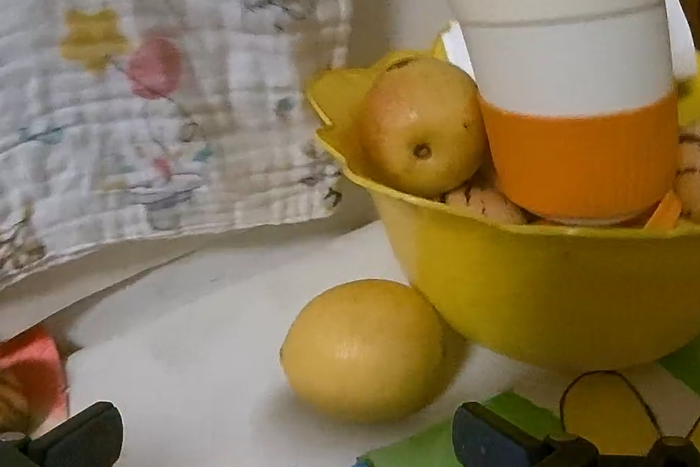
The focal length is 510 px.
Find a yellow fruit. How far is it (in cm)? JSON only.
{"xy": [363, 350], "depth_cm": 17.9}
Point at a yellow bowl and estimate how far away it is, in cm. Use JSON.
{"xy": [546, 294], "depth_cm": 14.0}
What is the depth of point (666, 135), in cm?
13.6
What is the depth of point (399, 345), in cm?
17.7
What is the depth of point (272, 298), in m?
0.276
